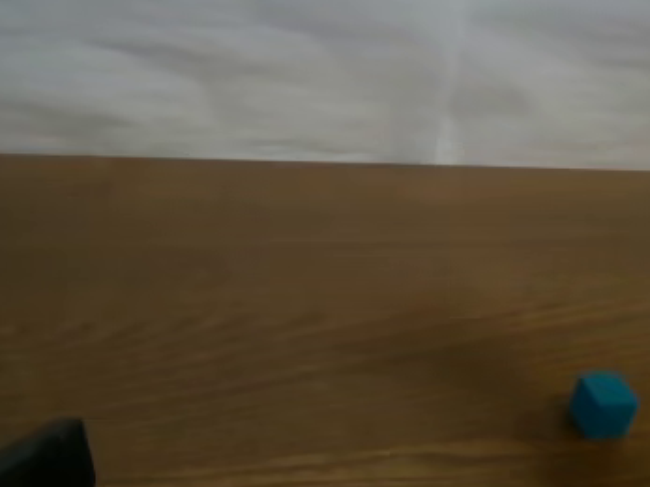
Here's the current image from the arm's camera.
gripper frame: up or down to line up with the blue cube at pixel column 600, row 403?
Go down.
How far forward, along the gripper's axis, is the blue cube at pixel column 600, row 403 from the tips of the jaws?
About 20.3 cm along the axis.
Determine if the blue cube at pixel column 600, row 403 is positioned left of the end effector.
no
